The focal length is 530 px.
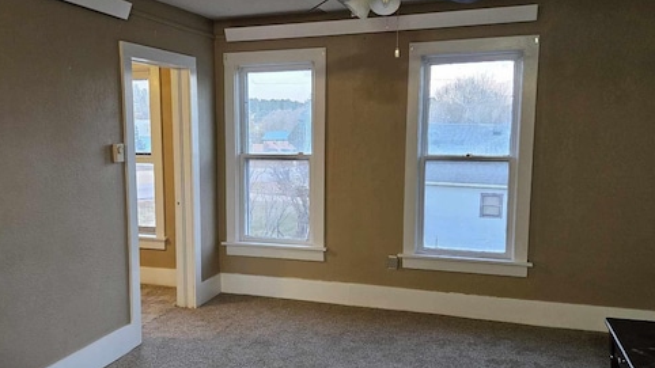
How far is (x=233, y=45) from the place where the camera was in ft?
14.4

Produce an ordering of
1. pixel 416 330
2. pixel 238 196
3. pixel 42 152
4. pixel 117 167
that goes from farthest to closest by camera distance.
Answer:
pixel 238 196, pixel 416 330, pixel 117 167, pixel 42 152

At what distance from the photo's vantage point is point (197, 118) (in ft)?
13.6

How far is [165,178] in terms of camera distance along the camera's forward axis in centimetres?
464

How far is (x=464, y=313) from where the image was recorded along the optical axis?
4.12 m

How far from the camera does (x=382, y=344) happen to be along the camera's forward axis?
11.7 feet

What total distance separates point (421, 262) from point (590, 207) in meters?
1.22

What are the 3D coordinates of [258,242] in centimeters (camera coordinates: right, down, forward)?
(-60, 51, 455)

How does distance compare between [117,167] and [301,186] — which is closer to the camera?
[117,167]

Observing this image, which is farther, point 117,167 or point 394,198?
point 394,198

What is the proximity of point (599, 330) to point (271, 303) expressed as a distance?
2425 mm

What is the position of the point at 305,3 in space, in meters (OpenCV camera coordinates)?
(-0.17, -1.31, 3.87)

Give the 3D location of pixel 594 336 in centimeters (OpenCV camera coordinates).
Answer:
(182, 105, 377)

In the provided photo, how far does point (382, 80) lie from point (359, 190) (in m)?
0.87

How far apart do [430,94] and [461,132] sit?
1.21 feet

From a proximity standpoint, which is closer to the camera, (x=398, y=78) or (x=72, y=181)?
(x=72, y=181)

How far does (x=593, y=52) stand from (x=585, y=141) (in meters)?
0.60

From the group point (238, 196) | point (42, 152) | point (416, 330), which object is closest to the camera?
point (42, 152)

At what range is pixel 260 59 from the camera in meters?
4.33

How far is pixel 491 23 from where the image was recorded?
3.85 m

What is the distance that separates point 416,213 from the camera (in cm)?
414

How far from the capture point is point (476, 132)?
13.2ft

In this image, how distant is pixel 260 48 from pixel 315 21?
504 mm
